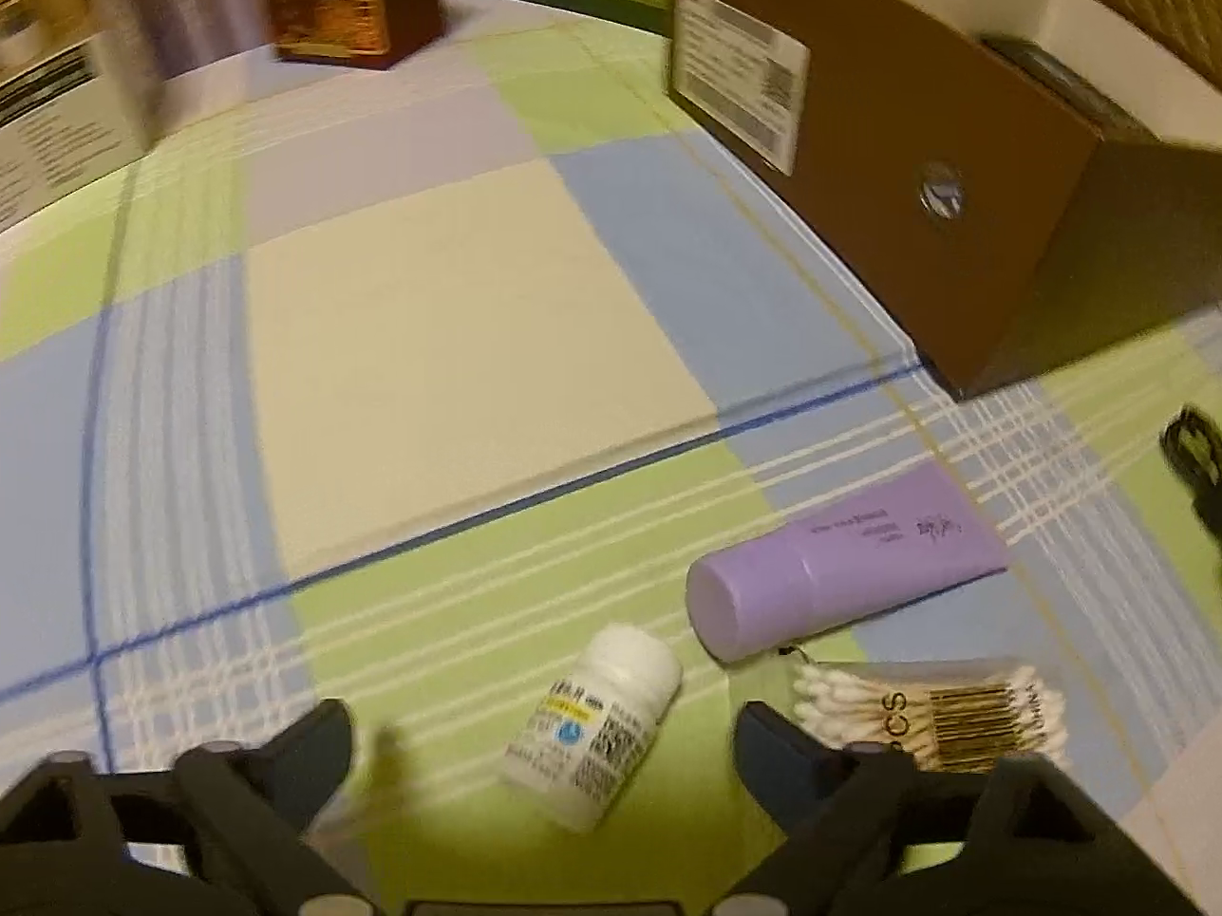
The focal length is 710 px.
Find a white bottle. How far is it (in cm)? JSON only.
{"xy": [592, 726], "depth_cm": 15.5}
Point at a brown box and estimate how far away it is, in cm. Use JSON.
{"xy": [1024, 225], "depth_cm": 16.4}
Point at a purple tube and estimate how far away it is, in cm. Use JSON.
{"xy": [903, 538], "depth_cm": 18.2}
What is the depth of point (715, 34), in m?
0.26
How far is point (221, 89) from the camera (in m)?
0.38
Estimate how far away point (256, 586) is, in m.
0.20
